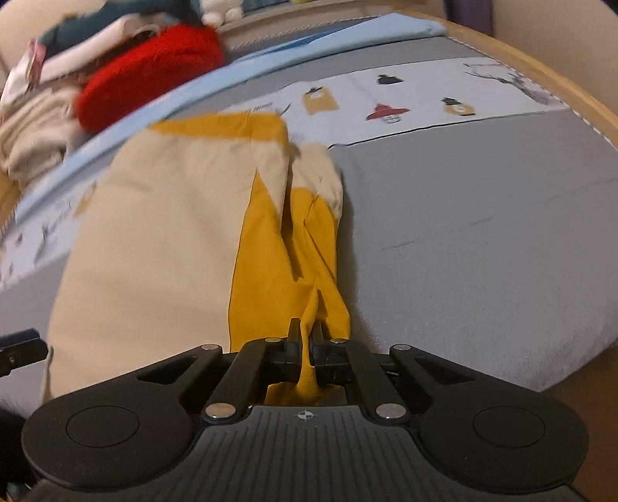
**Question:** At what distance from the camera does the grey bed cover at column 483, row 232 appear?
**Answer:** Around 27 cm

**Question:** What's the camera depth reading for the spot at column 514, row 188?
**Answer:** Around 29 cm

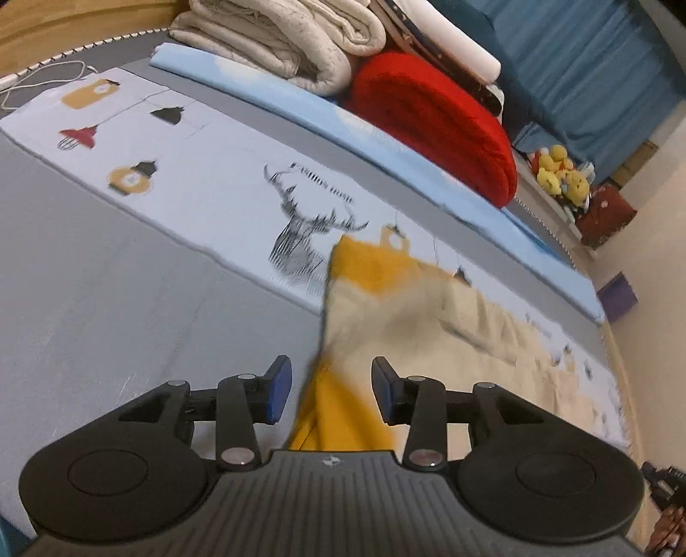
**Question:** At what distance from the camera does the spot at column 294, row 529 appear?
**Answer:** Around 4 cm

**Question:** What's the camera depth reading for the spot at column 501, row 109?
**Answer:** Around 79 cm

